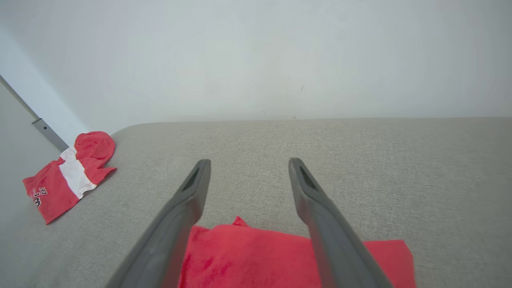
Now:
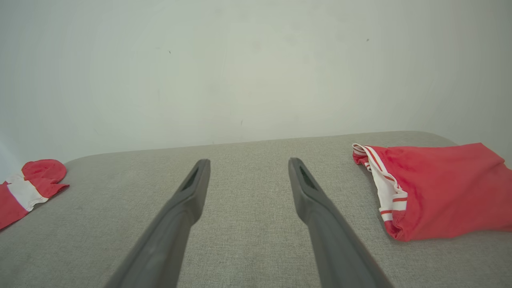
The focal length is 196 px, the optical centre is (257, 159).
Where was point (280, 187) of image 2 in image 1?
[377, 219]
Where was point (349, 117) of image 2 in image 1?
[463, 86]
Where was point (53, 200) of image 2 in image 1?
[101, 187]
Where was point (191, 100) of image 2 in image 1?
[241, 59]
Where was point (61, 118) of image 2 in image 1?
[109, 81]
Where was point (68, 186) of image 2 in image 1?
[115, 170]
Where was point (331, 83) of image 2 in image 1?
[447, 34]
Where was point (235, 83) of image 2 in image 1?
[299, 34]
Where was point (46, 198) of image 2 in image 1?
[94, 185]
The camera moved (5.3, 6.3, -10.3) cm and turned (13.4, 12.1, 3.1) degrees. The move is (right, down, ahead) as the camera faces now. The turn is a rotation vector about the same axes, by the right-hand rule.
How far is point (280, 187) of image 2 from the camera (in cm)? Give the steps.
Same point in image 1: (377, 219)
Lens distortion: small
Without the rotation = (377, 219) rotated by (-13.4, -12.1, -3.1) degrees = (338, 259)
Disparity in y = 259 − 187 = 72 px
Pixels from centre = 259 − 159 = 100 px
Depth = (focal length × move down − pixels from centre × move ahead) / disparity = (196 × 6.3 − 100 × (-10.3)) / 72 = (1234.8 − (-1030)) / 72 = 2264.8 / 72 = 31.5 cm
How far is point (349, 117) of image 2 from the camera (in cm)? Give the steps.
Same point in image 1: (463, 86)
Lens distortion: too large to triangulate
Depth ≈ 62.5 cm
